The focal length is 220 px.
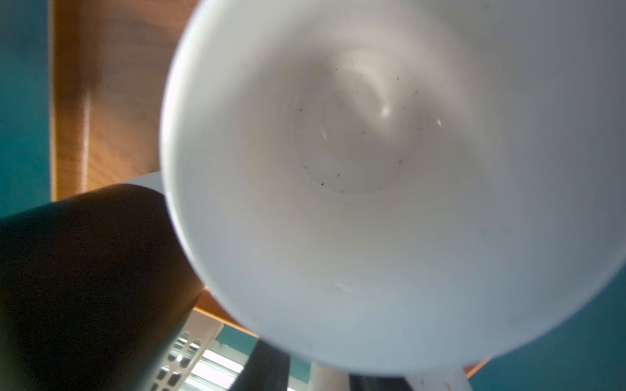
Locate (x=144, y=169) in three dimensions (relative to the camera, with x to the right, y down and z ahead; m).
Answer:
(-0.107, -0.012, 0.140)

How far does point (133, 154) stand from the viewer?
0.450 feet

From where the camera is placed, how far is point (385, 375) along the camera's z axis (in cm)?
6.7

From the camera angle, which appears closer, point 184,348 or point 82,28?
point 82,28

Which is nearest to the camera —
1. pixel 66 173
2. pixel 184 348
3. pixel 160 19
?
pixel 160 19

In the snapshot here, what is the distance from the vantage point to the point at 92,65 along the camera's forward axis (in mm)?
122

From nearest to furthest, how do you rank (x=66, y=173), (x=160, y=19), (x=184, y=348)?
(x=160, y=19)
(x=66, y=173)
(x=184, y=348)

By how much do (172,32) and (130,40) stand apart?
0.03 m

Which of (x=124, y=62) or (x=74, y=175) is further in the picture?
(x=74, y=175)

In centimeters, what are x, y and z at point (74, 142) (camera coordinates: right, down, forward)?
(-14.8, -2.8, 13.7)

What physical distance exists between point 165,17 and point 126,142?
0.234 feet

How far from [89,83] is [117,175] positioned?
0.167 feet

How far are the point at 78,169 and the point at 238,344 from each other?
6.84 inches

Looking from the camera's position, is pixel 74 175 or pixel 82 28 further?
pixel 74 175

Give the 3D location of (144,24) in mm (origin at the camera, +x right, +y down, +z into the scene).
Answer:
(-87, -80, 113)

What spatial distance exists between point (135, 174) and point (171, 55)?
7.4 cm

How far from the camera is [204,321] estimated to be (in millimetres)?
176

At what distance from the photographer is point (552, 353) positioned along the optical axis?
6.43 inches

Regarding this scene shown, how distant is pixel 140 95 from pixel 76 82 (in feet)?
0.12

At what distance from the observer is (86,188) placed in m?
0.15

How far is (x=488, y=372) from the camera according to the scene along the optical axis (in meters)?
0.17

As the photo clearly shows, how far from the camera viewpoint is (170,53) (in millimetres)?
117

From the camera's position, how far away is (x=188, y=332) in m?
0.18
